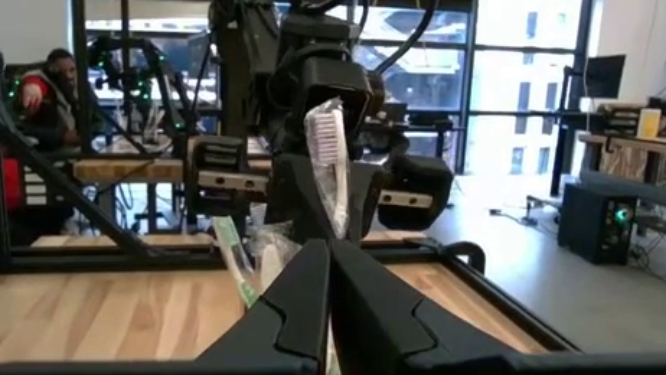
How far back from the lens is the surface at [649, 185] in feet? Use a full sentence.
The range from the camera to the surface at [649, 185] is 10.0 ft.
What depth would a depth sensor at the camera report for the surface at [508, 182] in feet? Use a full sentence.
From the viewpoint of this photo, the surface at [508, 182] is 16.1 ft away.
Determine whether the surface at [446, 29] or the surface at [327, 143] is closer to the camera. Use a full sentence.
In the depth comparison of the surface at [446, 29] and the surface at [327, 143], the closer one is the surface at [327, 143].
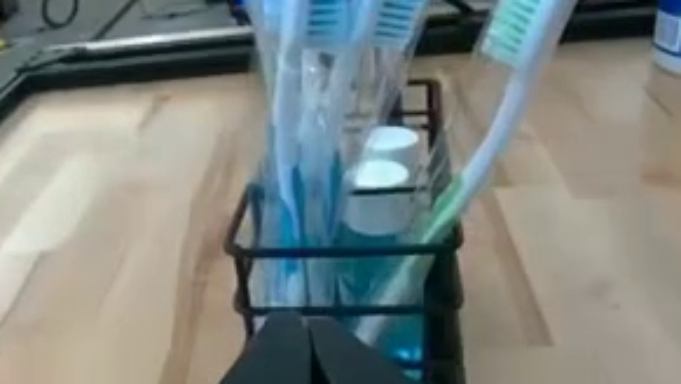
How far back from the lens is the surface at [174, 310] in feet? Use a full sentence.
The range from the camera to the surface at [174, 310] is 1.4 ft.
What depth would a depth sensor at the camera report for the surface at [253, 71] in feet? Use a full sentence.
From the viewpoint of this photo, the surface at [253, 71] is 2.6 ft away.
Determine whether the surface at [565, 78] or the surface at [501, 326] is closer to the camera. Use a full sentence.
In the depth comparison of the surface at [565, 78] and the surface at [501, 326], the closer one is the surface at [501, 326].
